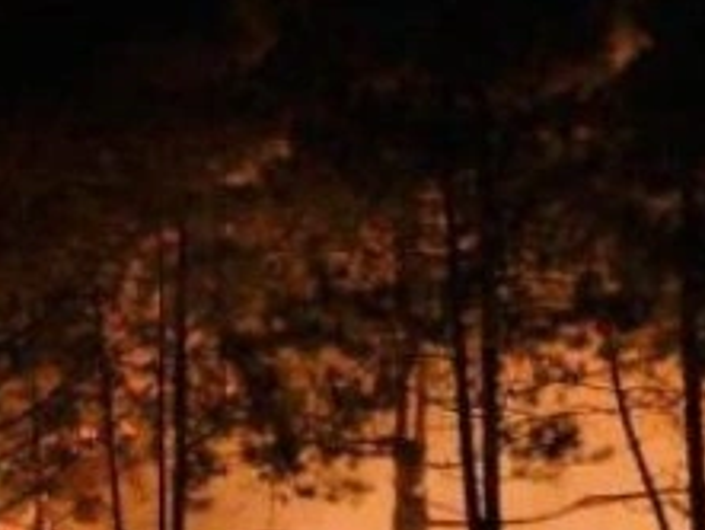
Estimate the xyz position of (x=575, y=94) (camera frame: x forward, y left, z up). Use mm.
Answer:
(18282, -1919, 1470)

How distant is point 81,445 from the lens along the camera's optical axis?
20486 millimetres

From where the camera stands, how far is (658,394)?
1924 cm

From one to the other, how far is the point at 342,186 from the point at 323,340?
1.34m

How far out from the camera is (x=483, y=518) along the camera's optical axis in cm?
1776

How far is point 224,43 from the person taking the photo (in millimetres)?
16672

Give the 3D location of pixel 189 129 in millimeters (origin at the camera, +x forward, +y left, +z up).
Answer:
(16793, 1321, 1100)

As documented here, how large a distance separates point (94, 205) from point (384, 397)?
3.48m

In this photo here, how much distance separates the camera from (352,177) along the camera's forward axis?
58.4 feet

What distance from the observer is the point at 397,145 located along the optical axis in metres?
17.7

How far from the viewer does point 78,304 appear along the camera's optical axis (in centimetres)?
1805

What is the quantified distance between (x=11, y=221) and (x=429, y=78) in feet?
12.7

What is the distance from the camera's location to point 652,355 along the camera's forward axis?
19.0 meters

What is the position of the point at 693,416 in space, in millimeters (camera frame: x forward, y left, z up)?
(18309, -2961, -1328)

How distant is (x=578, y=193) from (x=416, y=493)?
346 centimetres

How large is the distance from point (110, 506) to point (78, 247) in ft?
16.2

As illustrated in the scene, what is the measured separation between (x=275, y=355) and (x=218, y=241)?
1199mm

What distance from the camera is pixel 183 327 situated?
60.9ft
